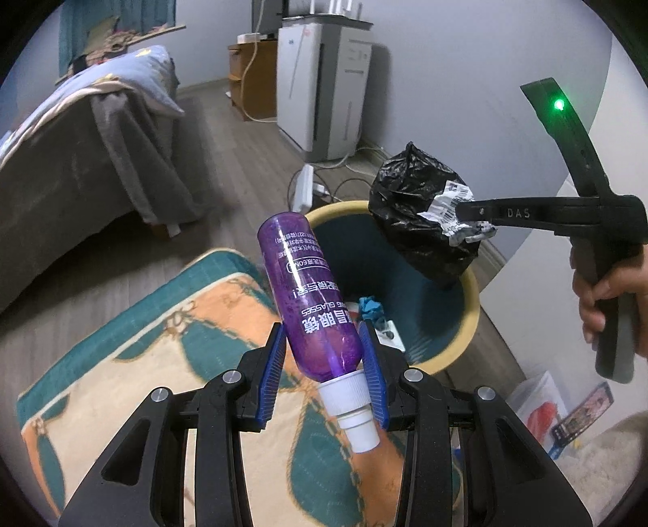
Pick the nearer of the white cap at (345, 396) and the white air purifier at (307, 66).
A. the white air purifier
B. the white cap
B

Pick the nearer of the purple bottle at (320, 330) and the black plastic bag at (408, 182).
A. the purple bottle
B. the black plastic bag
A

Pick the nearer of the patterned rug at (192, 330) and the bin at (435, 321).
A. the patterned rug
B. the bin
A

